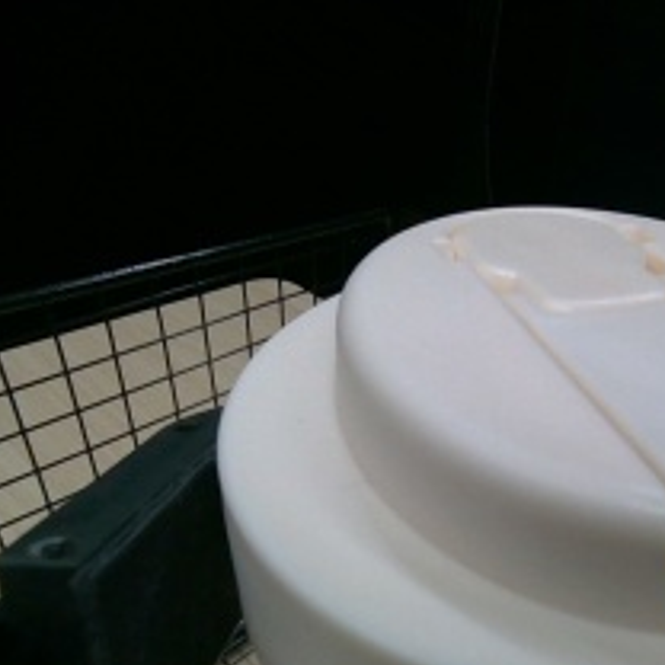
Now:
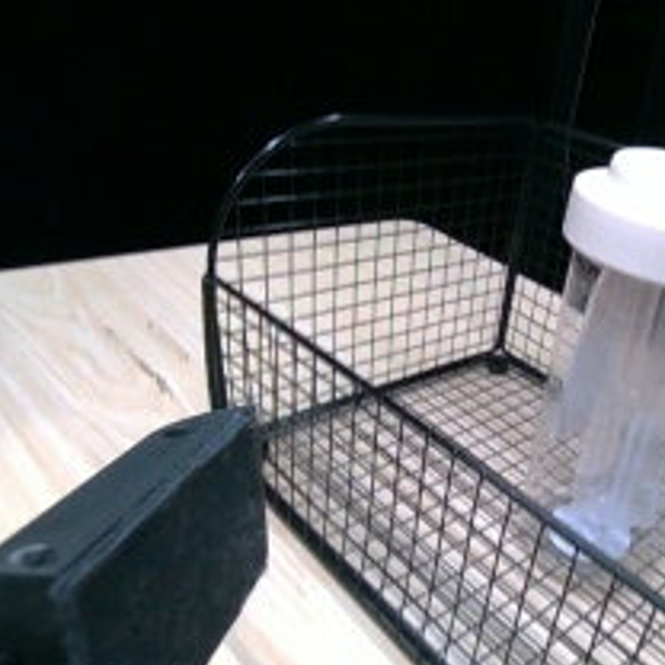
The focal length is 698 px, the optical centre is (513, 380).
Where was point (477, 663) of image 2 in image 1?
out of view
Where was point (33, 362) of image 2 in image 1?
out of view
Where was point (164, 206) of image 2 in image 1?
out of view
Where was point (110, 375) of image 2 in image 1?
out of view
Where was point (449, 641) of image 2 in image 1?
out of view
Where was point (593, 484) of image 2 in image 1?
out of view
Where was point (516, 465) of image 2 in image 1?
out of view
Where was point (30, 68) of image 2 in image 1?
out of view
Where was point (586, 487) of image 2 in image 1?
out of view
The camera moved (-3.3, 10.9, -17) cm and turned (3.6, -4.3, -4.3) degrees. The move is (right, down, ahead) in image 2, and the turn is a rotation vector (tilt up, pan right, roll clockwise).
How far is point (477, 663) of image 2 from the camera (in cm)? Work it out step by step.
In image 1: out of view, so can't triangulate
Estimated depth ≈ 26.6 cm
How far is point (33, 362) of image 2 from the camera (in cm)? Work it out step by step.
In image 1: out of view, so can't triangulate
Estimated depth ≈ 40.1 cm
